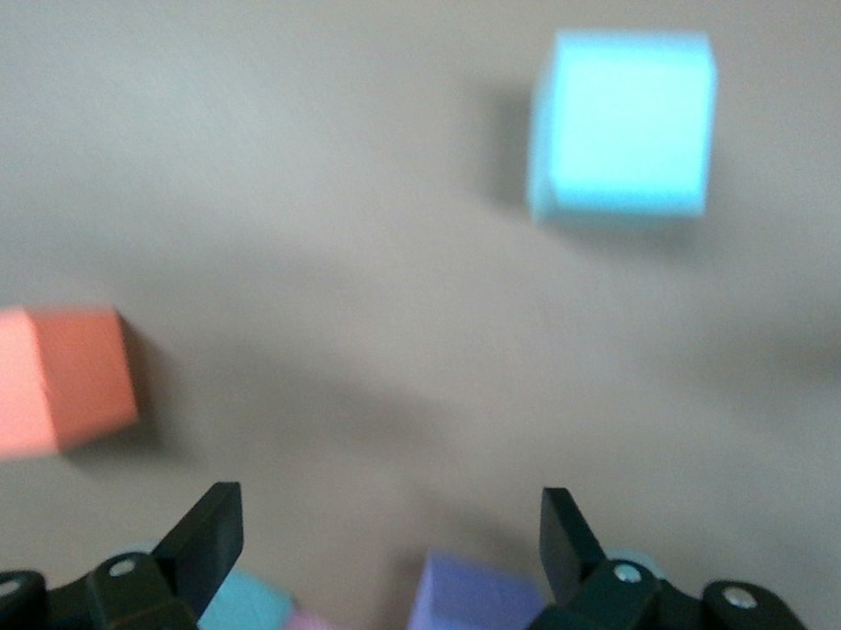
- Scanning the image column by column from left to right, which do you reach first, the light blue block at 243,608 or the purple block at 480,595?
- The light blue block.
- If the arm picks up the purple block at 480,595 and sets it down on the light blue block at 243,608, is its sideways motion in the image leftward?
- Yes.
